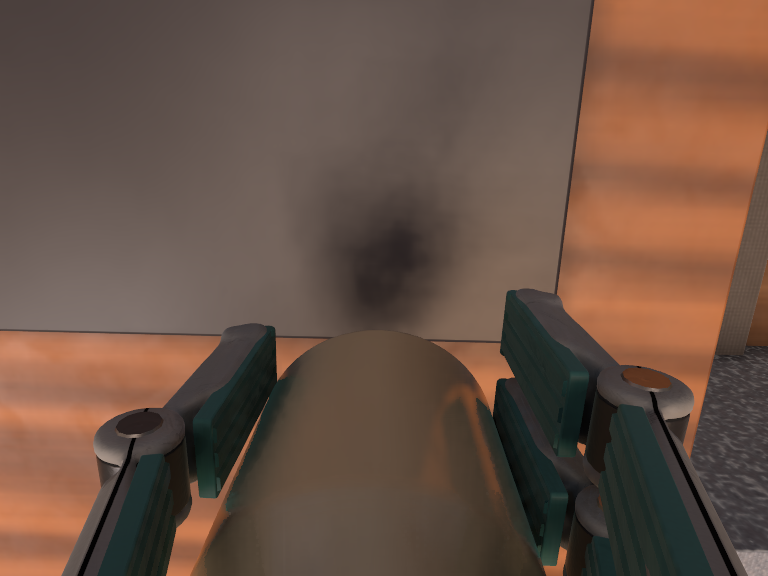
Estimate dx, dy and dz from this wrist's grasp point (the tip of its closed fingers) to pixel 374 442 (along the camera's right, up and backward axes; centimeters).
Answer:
(-0.2, -0.2, 3.8)

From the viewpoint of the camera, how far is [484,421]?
118 mm

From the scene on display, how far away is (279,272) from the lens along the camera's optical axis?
0.226 m

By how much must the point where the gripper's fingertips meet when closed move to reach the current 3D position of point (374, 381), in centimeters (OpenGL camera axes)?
(-0.3, 0.5, 1.6)

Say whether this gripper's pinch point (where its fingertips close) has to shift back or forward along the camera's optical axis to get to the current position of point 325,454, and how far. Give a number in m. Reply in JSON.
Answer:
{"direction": "back", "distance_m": 0.039}

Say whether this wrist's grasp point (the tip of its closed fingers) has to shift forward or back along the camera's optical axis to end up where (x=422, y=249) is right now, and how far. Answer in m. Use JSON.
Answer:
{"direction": "forward", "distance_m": 0.093}

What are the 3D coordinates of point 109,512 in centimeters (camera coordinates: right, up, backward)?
(-3.9, -3.2, -7.3)

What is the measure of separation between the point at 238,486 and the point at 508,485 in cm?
5.1

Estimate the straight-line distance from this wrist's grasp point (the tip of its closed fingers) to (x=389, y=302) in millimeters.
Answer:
103

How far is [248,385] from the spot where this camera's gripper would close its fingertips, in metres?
0.033

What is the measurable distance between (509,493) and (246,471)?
50 mm

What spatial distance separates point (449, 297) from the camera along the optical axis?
0.748 feet

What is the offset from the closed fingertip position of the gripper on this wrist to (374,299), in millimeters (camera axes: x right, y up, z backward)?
(-5, 20, -101)

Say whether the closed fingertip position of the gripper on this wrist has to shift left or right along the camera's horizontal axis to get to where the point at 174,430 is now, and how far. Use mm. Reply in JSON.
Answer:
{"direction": "left", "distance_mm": 38}

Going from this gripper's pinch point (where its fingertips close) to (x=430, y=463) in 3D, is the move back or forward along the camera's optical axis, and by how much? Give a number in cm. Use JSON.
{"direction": "back", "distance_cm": 4.0}

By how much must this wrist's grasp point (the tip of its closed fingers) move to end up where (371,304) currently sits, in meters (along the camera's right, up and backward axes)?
(-0.006, 0.018, -0.102)

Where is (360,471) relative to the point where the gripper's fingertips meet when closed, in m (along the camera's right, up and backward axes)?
(-0.004, -0.004, 0.045)

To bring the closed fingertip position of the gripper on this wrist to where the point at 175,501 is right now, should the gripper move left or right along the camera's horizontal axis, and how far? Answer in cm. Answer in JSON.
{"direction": "left", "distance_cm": 3.8}

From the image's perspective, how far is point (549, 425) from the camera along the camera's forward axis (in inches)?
3.90

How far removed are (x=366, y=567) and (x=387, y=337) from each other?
0.068 meters
